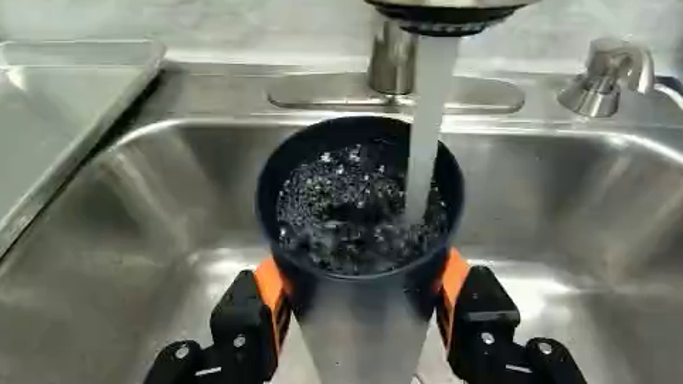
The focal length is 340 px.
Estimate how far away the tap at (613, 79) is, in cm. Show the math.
Physical size ~ 7.5 cm
Endpoints: (589, 117), (636, 44)
Apparent size = sqrt((636 - 589)**2 + (117 - 44)**2) = 87 px
Depth = focal length * physical size / apparent size = 340 * 7.5 / 87 = 29.3 cm
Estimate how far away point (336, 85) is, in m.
0.351
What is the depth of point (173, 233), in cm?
37.6
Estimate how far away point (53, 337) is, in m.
0.259
